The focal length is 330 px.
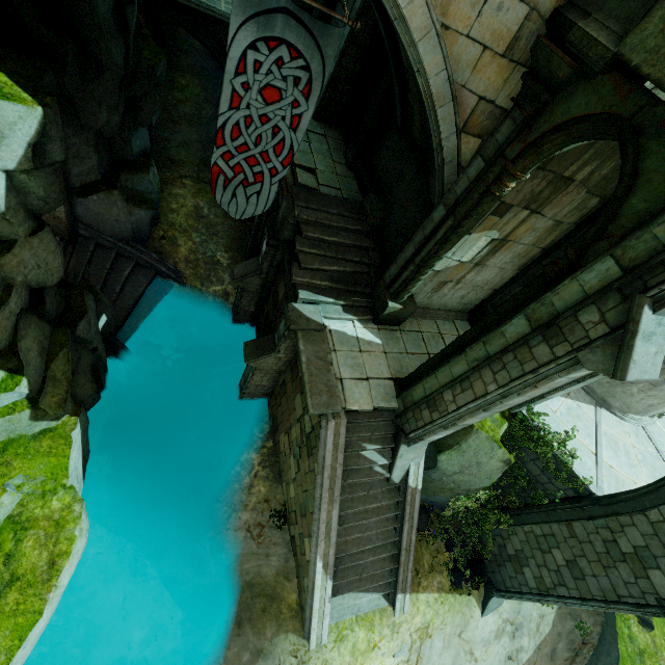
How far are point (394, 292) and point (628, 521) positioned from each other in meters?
7.53

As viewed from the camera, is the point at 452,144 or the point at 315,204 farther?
the point at 315,204

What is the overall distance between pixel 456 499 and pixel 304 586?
17.7 ft

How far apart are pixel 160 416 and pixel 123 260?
6.21 meters

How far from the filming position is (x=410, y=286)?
891cm

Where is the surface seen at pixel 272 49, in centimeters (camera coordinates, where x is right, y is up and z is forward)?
(-91, 429, 504)

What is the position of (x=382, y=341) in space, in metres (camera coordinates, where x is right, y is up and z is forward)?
(1.49, -0.26, 9.80)

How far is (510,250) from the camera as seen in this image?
30.2ft

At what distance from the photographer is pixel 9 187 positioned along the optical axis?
604 cm

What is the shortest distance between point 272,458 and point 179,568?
390 cm

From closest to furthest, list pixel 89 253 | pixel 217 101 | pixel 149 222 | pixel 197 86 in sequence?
pixel 89 253 < pixel 149 222 < pixel 217 101 < pixel 197 86

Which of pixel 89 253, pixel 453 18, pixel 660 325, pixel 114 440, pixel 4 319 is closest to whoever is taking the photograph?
pixel 660 325

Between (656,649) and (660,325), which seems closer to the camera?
(660,325)

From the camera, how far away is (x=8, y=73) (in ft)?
18.5

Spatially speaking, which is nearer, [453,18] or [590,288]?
[590,288]

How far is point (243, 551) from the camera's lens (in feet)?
32.6

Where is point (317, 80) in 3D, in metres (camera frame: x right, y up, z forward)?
(-0.25, 4.19, 5.53)

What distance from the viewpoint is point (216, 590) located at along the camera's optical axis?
9.66 m

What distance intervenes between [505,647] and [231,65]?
688 inches

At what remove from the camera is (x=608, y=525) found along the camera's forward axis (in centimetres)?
784

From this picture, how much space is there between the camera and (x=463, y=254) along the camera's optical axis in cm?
895

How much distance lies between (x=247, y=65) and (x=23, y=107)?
12.1ft

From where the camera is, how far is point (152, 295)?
13.2m
